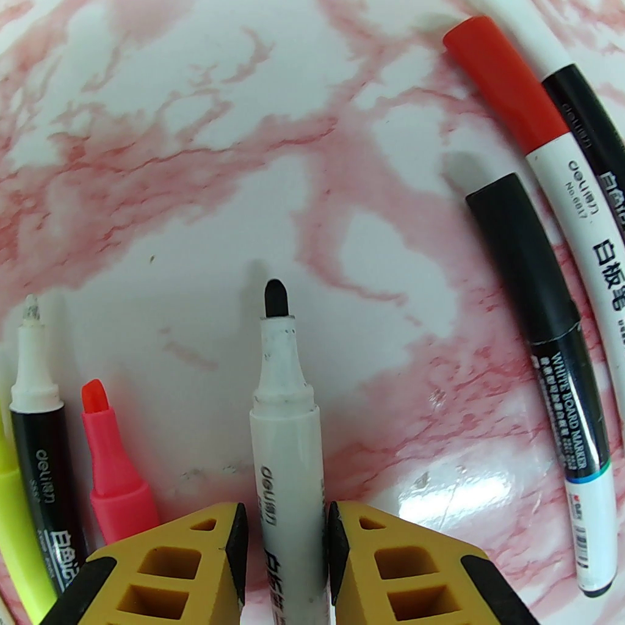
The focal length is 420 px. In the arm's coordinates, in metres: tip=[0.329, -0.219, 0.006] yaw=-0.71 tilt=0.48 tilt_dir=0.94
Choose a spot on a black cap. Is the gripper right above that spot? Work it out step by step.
Black cap: pixel (516, 244)
Going straight down, the gripper lands at: (264, 504)
Offset right in the image ≈ 0.056 m
Offset up in the image ≈ 0.061 m
Image right, in the arm's axes = (cos(yaw), sin(yaw)) = (cos(-0.71), sin(-0.71)) = (0.758, -0.652)
Image up, in the arm's axes = (-sin(yaw), cos(yaw)) = (0.652, 0.758)
Move = offset right × image right + offset up × image up = 0.056 × (0.758, -0.652) + 0.061 × (0.652, 0.758) = (0.082, 0.010) m
New position = tip + move = (0.329, -0.219) + (0.082, 0.010) = (0.411, -0.209) m
Length of the move = √(0.082² + 0.010²) = 0.083 m
Lined up (within 0.02 m)? 0.083 ≥ 0.02, so no
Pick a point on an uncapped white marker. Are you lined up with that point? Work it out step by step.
Uncapped white marker: pixel (282, 427)
Going straight down, the gripper lands at: (264, 504)
Offset right in the image ≈ 0.004 m
Offset up in the image ≈ 0.023 m
Image right, in the arm's axes = (cos(yaw), sin(yaw)) = (cos(-0.71), sin(-0.71)) = (0.758, -0.652)
Image up, in the arm's axes = (-sin(yaw), cos(yaw)) = (0.652, 0.758)
Move = offset right × image right + offset up × image up = 0.004 × (0.758, -0.652) + 0.023 × (0.652, 0.758) = (0.018, 0.015) m
New position = tip + move = (0.329, -0.219) + (0.018, 0.015) = (0.347, -0.204) m
Length of the move = √(0.018² + 0.015²) = 0.023 m
Lined up (within 0.02 m)? 0.023 ≥ 0.02, so no
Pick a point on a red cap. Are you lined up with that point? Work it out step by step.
Red cap: pixel (508, 91)
Going straight down, the gripper lands at: (264, 504)
Offset right in the image ≈ 0.060 m
Offset up in the image ≈ 0.100 m
Image right, in the arm's axes = (cos(yaw), sin(yaw)) = (cos(-0.71), sin(-0.71)) = (0.758, -0.652)
Image up, in the arm's axes = (-sin(yaw), cos(yaw)) = (0.652, 0.758)
Move = offset right × image right + offset up × image up = 0.060 × (0.758, -0.652) + 0.100 × (0.652, 0.758) = (0.111, 0.037) m
New position = tip + move = (0.329, -0.219) + (0.111, 0.037) = (0.440, -0.182) m
Length of the move = √(0.111² + 0.037²) = 0.117 m
Lined up (within 0.02 m)? 0.117 ≥ 0.02, so no
